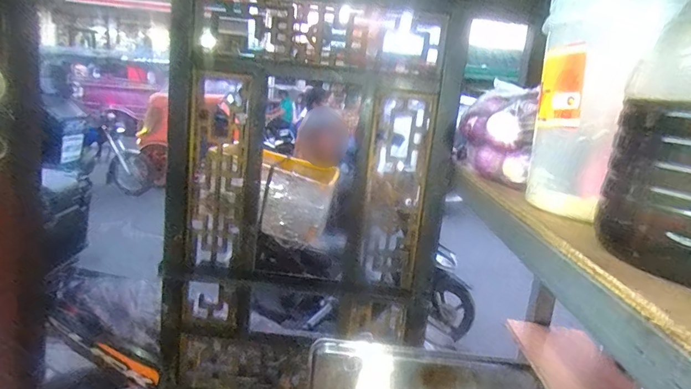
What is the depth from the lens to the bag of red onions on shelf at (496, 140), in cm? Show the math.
Edge pixels: (506, 82), (486, 178)
True span parallel to the image plane ≈ 14.0 cm
Apparent span = √((506 − 486)² + (178 − 82)²) = 98 px
Focal length ≈ 440 px
Distance from the camera = focal length × true span / apparent span = 440 × 14.0 / 98 = 62.9 cm
